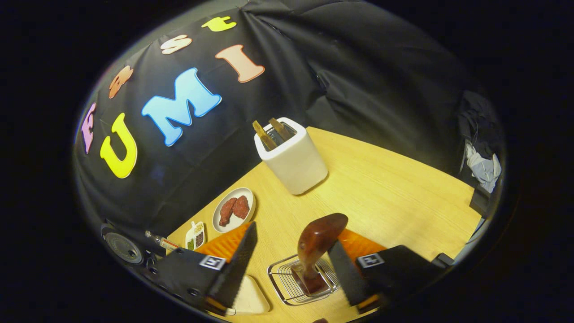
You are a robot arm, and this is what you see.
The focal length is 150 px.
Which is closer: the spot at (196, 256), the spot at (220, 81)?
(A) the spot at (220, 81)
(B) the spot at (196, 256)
(B)
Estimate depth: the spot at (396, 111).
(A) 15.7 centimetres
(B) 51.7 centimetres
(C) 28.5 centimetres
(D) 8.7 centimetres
(B)
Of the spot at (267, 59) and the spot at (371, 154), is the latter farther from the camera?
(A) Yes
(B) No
(B)
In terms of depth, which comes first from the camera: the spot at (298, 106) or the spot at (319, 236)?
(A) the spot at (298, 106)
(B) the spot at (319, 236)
(B)
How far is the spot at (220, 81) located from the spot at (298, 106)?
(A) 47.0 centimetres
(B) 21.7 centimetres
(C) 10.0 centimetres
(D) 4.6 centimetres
(A)
